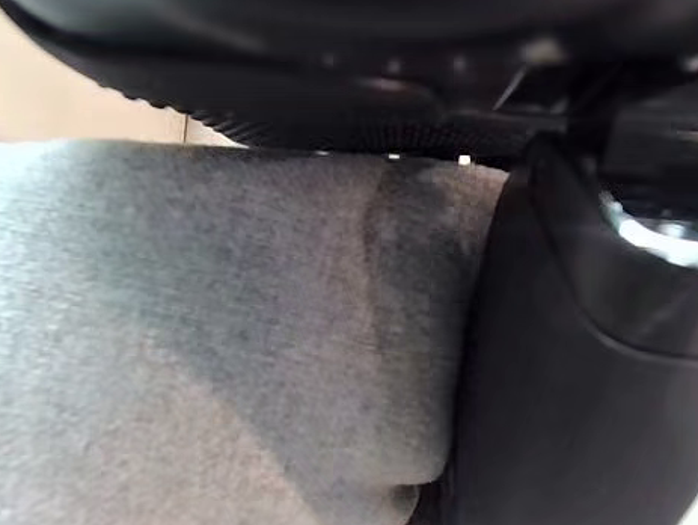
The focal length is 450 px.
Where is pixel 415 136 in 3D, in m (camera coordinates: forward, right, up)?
(0.065, 0.010, 0.019)

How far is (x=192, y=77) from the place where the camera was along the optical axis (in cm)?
5.9

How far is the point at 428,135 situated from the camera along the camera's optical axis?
6.5cm

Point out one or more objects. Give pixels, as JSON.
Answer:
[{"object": "grey cloth", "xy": [169, 337]}]

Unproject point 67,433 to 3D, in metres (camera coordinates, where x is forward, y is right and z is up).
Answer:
(0.061, -0.035, -0.021)

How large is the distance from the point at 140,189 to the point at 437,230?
0.139 feet

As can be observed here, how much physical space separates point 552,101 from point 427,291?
3.0cm

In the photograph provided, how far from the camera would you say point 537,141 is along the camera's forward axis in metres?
0.055

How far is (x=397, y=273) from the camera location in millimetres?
64

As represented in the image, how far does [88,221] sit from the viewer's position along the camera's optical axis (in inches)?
2.58

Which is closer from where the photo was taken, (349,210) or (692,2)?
(692,2)

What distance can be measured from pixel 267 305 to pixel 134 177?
2.7 cm

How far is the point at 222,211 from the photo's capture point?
65 millimetres

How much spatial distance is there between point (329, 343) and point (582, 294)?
3.3cm

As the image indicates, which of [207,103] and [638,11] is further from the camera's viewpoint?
[207,103]

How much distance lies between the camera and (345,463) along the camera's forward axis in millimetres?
65

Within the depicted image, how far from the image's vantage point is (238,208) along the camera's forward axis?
2.56 inches
